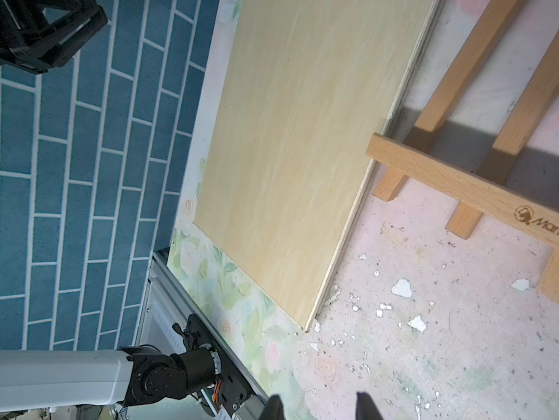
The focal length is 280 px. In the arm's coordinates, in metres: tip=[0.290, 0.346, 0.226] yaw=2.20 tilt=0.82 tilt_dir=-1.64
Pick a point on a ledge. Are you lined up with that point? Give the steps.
Ledge: at (503, 204)
Spot straight below the gripper: (461, 309)
Gap right in the image: about 0.036 m
Gap up in the image: about 0.080 m
Image right, in the arm's axes = (cos(yaw), sin(yaw)) = (cos(2.20), sin(2.20)) = (-0.589, 0.808)
Image up, in the arm's axes = (-sin(yaw), cos(yaw)) = (-0.808, -0.589)
Move = gap right * image right + gap up * image up = 0.036 * (-0.589, 0.808) + 0.080 * (-0.808, -0.589) = (-0.086, -0.018) m
Target = tip + move = (0.290, 0.346) + (-0.086, -0.018) = (0.204, 0.328) m
Length of the move = sqrt((-0.086)^2 + (-0.018)^2) = 0.088 m
Lined up (within 0.02 m)? 0.088 >= 0.02, so no
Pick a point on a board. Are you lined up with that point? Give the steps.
Board: at (297, 134)
Spot straight below the gripper: (461, 309)
Gap right in the image: about -0.191 m
Gap up in the image: about 0.190 m
Image right, in the arm's axes = (cos(yaw), sin(yaw)) = (cos(2.20), sin(2.20)) = (-0.589, 0.808)
Image up, in the arm's axes = (-sin(yaw), cos(yaw)) = (-0.808, -0.589)
Move = gap right * image right + gap up * image up = -0.191 * (-0.589, 0.808) + 0.190 * (-0.808, -0.589) = (-0.041, -0.266) m
Target = tip + move = (0.290, 0.346) + (-0.041, -0.266) = (0.249, 0.080) m
Length of the move = sqrt((-0.041)^2 + (-0.266)^2) = 0.269 m
Lined up (within 0.02 m)? 0.269 >= 0.02, so no
